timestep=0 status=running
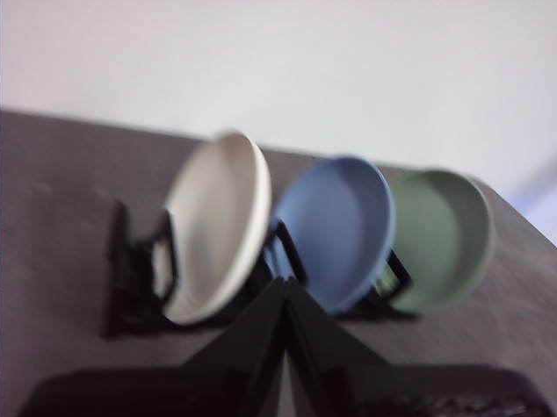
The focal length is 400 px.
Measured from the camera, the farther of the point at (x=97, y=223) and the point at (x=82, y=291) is the point at (x=97, y=223).
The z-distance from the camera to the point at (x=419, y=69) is 0.78m.
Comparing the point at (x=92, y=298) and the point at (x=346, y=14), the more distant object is the point at (x=346, y=14).
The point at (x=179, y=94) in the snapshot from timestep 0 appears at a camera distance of 0.68m.
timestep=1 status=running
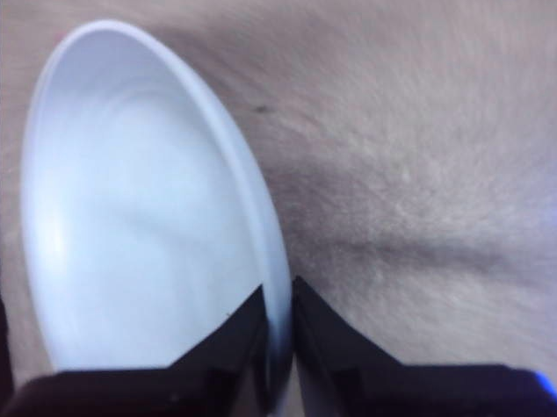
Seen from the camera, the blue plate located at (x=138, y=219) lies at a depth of 0.19m.
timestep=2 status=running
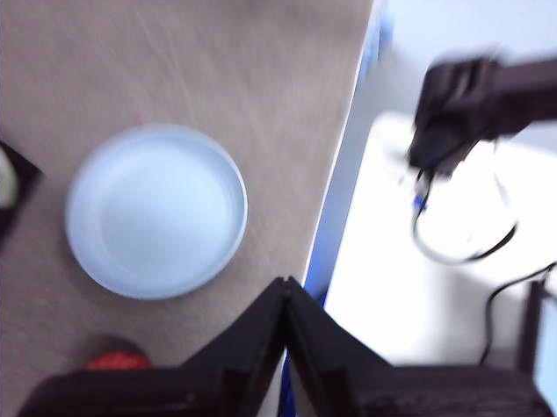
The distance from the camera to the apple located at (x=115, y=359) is 0.39m.
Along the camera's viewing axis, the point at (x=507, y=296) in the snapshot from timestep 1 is 0.15m out.
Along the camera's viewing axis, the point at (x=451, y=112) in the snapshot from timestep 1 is 0.15m out.
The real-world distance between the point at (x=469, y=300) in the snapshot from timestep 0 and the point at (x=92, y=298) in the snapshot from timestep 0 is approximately 0.55m.
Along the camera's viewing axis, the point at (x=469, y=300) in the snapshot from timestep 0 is 0.64m out.
